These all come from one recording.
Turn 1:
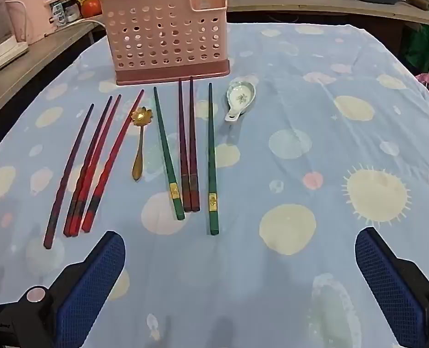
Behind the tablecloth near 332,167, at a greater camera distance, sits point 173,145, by 5cm.
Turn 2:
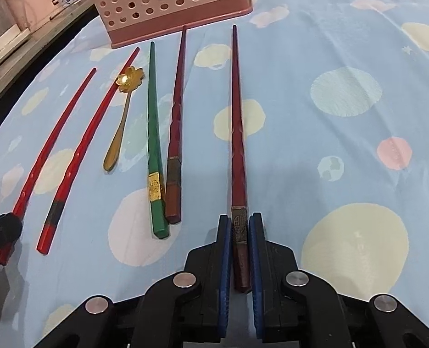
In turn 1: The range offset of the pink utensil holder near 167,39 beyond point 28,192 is 9cm.
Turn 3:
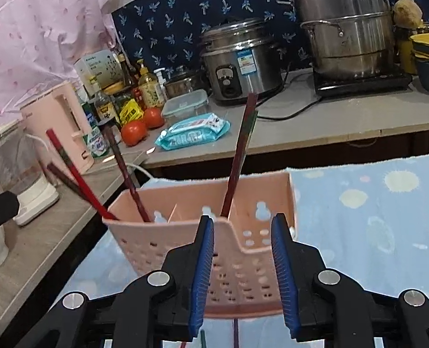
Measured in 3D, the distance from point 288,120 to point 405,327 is 66cm.
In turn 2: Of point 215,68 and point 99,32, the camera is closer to point 215,68.
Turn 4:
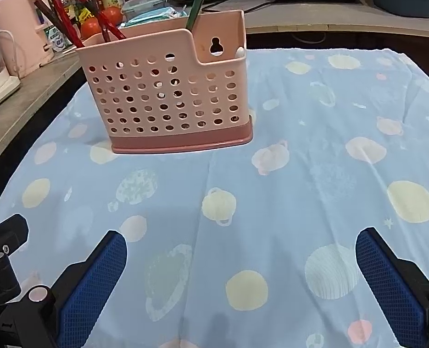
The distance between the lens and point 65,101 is 56cm.
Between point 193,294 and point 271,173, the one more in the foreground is point 193,294.
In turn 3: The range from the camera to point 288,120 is 68cm.
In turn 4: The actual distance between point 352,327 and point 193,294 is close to 13cm.
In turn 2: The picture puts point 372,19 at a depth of 20cm.
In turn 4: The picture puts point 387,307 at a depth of 8cm.
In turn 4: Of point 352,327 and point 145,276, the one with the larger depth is point 145,276.
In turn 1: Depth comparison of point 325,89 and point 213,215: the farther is point 325,89.
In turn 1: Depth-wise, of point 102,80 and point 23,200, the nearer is point 23,200.
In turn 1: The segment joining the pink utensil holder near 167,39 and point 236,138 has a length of 19cm.
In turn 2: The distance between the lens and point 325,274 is 11cm.
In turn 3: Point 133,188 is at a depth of 31cm.
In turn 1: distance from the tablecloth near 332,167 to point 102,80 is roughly 39cm
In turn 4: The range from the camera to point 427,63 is 63cm.
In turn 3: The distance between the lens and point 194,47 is 115cm.
